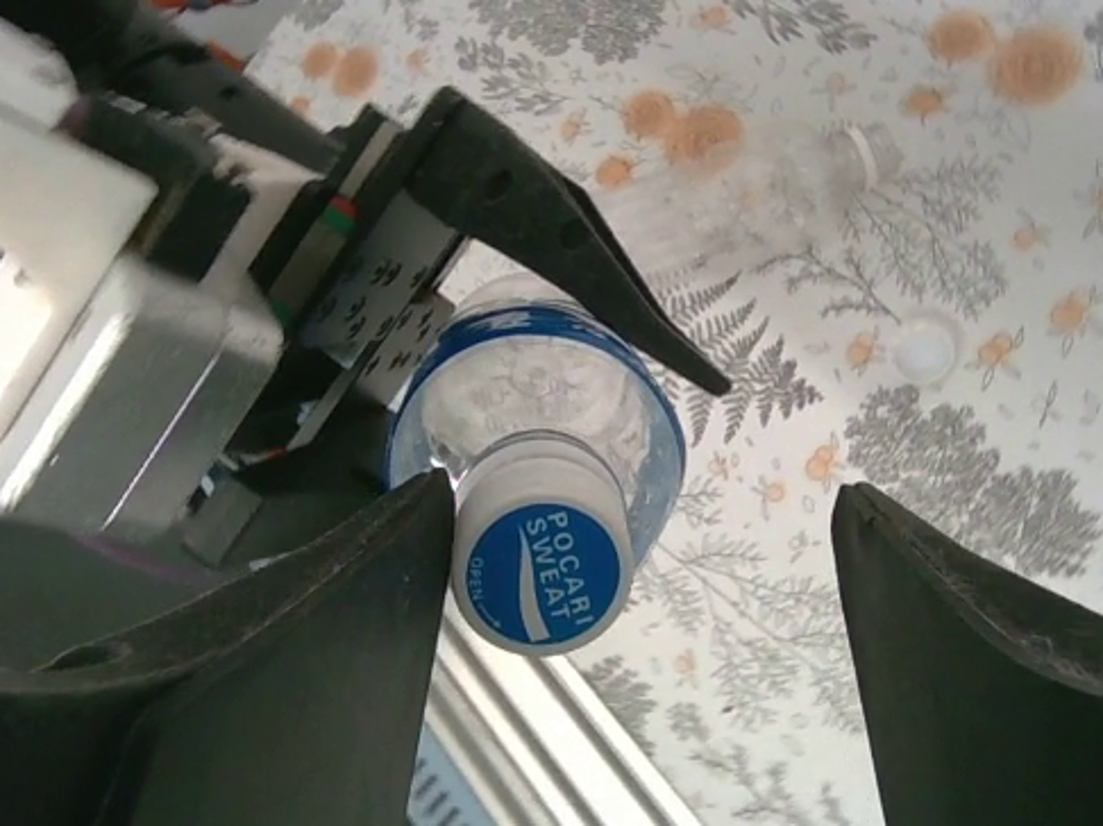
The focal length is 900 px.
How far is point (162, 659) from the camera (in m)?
0.07
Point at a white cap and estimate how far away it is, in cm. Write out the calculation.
Pixel: (541, 545)
Edges: (543, 436), (543, 654)
Apparent span = 654 − 436 = 218 px
Real span ≈ 3.6 cm
Depth = focal length × real span ÷ apparent span = 900 × 3.6 ÷ 218 = 14.9 cm
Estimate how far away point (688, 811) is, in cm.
42.6
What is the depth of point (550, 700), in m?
0.47
